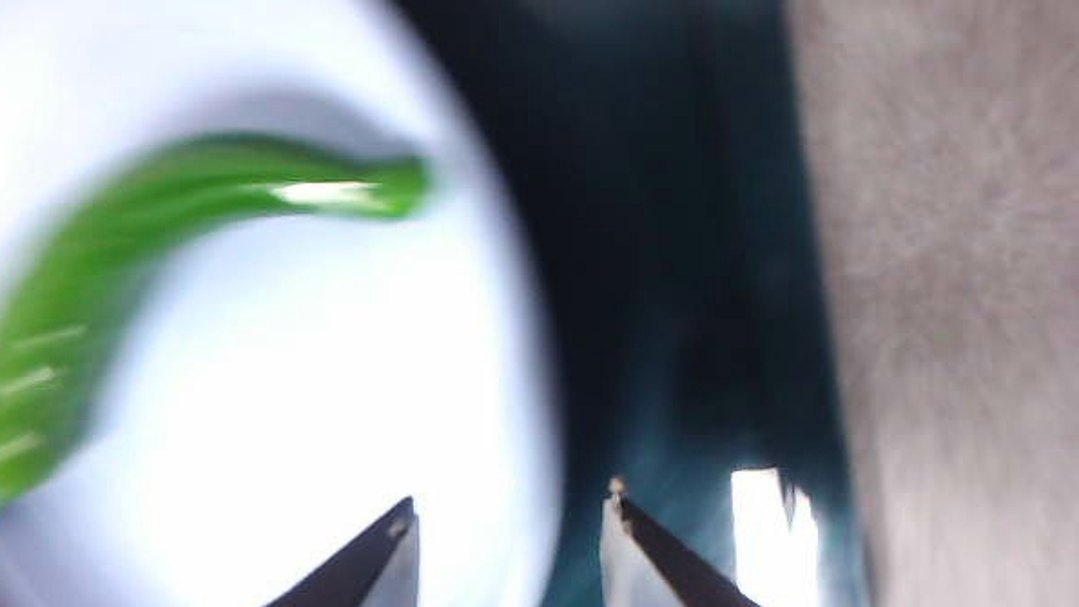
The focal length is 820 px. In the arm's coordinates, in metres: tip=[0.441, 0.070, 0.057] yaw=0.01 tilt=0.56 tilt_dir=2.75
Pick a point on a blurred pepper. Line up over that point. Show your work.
Blurred pepper: pixel (120, 298)
Where the gripper would land: (620, 487)
Error right in the image ≈ -0.110 m
Error up in the image ≈ 0.032 m
Image right, in the arm's axes = (cos(yaw), sin(yaw)) = (cos(0.01), sin(0.01)) = (1.000, 0.010)
Image up, in the arm's axes = (-sin(yaw), cos(yaw)) = (-0.010, 1.000)
Move = error right × image right + error up × image up = -0.110 × (1.000, 0.010) + 0.032 × (-0.010, 1.000) = (-0.110, 0.031) m
New position = tip + move = (0.441, 0.070) + (-0.110, 0.031) = (0.331, 0.101) m
Length of the move = √((-0.110)² + 0.031²) = 0.114 m
Lined up already (within 0.02 m)? 0.114 ≥ 0.02, so no
